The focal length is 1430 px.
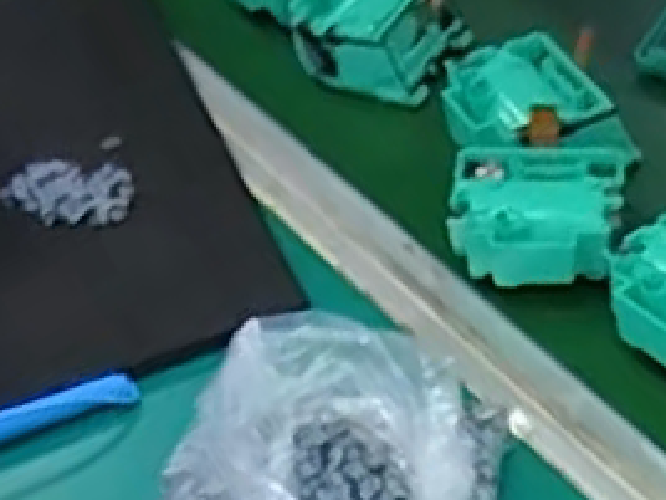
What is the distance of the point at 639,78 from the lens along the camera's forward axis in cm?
75.1

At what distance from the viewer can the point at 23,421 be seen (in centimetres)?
59.1

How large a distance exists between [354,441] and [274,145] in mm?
219

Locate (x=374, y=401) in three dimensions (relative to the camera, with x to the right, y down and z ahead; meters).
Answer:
(0.015, 0.058, 0.543)

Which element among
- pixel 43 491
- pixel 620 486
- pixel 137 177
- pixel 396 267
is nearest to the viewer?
pixel 620 486

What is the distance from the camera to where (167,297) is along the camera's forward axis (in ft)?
2.255

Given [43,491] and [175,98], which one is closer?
[43,491]

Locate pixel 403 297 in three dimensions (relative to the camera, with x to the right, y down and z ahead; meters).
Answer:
(0.031, 0.021, 0.623)

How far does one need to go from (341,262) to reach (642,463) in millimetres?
182

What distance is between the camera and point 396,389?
0.526m

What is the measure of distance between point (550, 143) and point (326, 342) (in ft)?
0.535

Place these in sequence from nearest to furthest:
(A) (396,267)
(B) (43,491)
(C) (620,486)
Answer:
1. (C) (620,486)
2. (B) (43,491)
3. (A) (396,267)

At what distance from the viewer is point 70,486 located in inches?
23.07

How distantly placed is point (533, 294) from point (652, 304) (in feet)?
0.202

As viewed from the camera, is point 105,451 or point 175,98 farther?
point 175,98

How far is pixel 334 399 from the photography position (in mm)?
545

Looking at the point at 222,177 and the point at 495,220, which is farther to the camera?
the point at 222,177

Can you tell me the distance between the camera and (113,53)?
0.810 meters

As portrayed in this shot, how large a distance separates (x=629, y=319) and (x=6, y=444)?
257 millimetres

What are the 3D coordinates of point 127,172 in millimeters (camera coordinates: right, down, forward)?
(-99, -37, 715)

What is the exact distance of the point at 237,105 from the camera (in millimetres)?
748

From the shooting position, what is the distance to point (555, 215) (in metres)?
0.612

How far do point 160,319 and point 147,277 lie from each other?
0.021m
